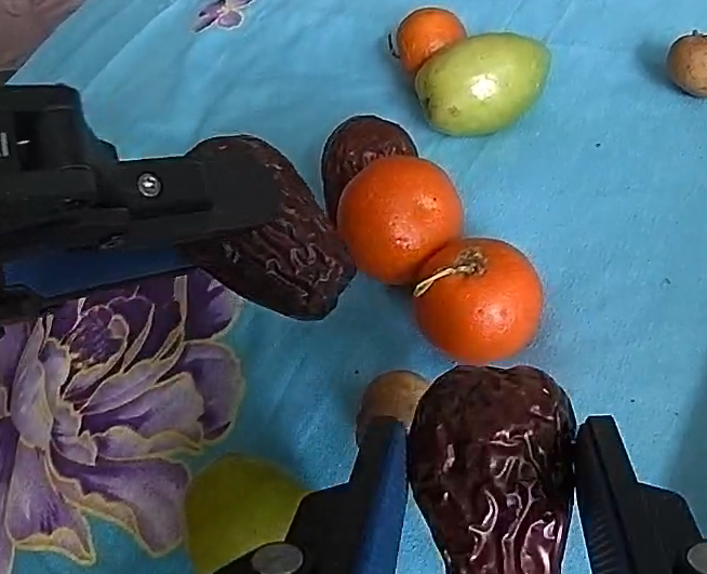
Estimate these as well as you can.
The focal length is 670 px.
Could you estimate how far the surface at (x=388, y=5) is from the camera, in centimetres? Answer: 31.3 centimeters
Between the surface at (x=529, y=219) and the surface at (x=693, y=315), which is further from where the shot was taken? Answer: The surface at (x=529, y=219)
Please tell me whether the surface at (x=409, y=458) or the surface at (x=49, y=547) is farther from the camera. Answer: The surface at (x=49, y=547)
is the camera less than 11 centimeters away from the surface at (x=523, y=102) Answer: No
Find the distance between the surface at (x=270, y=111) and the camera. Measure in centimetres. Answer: 29.3 centimeters
